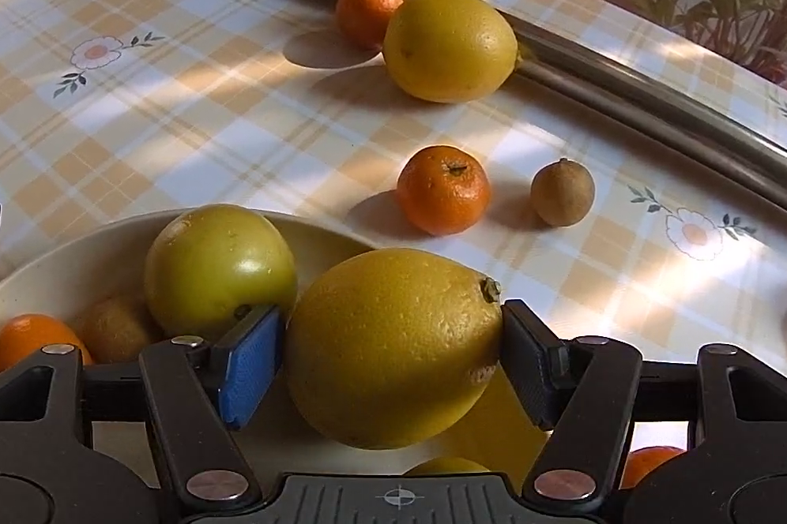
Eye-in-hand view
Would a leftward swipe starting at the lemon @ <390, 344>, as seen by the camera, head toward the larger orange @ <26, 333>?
yes
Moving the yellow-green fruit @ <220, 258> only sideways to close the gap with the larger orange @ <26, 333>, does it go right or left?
left
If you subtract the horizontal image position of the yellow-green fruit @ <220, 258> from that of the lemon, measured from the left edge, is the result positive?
yes
